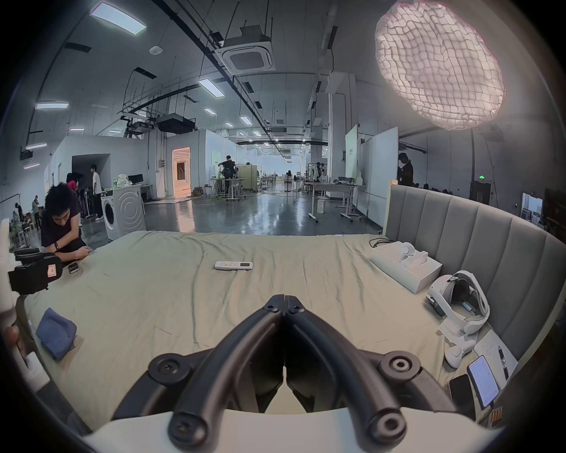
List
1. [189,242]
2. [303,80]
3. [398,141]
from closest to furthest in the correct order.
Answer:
[189,242]
[398,141]
[303,80]

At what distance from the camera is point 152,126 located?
4906 mm

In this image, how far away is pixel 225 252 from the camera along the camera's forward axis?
792mm

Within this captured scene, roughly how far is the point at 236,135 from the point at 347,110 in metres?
4.947

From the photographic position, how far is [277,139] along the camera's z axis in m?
6.739

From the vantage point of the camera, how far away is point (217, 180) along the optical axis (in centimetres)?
619.4

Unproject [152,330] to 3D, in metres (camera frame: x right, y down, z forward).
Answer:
(-0.350, 0.277, 0.301)

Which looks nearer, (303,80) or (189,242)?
(189,242)

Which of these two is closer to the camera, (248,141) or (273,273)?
(273,273)

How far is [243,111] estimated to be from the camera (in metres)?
6.093

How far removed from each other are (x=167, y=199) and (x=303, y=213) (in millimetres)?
5656

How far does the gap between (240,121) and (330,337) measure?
8382mm

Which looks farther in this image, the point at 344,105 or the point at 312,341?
the point at 344,105

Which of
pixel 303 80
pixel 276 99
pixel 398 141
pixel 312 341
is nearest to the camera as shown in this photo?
pixel 312 341

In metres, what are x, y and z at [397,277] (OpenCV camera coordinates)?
(0.445, 0.198, 0.540)

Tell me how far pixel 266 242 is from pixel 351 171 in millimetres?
3697

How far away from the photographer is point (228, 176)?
5973 millimetres

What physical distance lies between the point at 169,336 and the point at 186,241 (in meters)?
0.687

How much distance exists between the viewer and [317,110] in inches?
233.27

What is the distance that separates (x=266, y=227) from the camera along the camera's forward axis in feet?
9.543

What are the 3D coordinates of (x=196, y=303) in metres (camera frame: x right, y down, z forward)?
(-0.267, 0.236, 0.438)

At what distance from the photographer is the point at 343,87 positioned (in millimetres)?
4666

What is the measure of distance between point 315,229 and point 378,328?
2.442 m
